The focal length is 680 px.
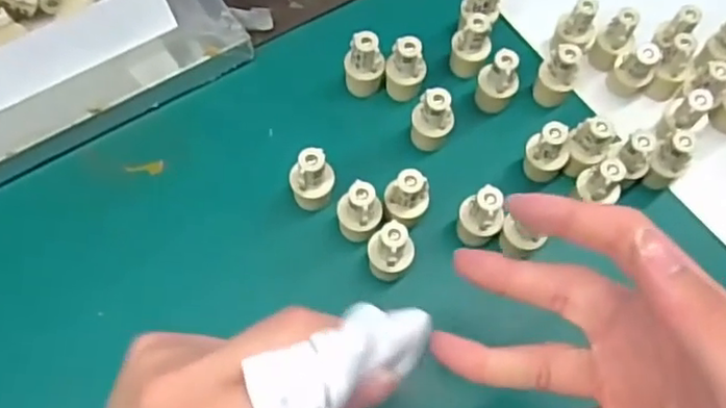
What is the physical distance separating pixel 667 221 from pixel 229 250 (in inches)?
10.25

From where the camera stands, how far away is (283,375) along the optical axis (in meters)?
0.222

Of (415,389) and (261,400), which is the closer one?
(261,400)

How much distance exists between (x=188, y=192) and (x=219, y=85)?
6.8 centimetres

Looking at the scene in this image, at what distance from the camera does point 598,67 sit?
17.19 inches

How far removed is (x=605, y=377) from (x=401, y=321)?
0.080 metres

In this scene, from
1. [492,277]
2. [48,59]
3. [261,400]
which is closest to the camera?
[261,400]

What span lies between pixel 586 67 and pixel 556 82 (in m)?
0.043

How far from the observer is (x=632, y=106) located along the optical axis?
42.5 centimetres

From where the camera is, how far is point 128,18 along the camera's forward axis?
15.79 inches

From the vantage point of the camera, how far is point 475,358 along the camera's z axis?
26.7cm

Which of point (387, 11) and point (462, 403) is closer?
point (462, 403)

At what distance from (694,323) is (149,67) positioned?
31.6 cm

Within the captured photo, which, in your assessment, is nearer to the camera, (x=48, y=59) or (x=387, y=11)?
(x=48, y=59)

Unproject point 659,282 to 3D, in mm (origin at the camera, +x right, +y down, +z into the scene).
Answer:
(89, 23, 202)

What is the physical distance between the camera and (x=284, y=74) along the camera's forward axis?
0.419 metres

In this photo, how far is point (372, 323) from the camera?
0.811ft

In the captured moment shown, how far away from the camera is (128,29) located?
39.9 cm

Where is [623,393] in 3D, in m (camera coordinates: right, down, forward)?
(0.097, 0.071, 0.252)

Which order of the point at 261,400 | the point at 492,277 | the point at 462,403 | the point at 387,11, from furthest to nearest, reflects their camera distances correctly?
the point at 387,11
the point at 462,403
the point at 492,277
the point at 261,400

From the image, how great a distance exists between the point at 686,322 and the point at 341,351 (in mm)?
109

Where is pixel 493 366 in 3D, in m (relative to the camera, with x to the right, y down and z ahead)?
(0.050, 0.063, 0.263)

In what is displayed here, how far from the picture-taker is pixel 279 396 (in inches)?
8.59
